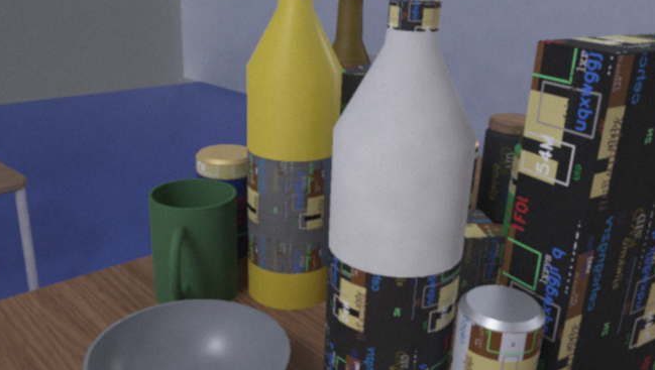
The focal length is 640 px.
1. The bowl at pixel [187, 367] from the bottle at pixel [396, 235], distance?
0.256 meters
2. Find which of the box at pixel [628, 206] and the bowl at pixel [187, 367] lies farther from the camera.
The bowl
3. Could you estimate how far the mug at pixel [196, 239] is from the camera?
0.597 meters
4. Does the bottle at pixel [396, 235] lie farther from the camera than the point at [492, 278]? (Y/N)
N
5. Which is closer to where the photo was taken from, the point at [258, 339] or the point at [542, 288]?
The point at [542, 288]
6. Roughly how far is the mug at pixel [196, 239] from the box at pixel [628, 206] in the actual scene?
0.370 meters
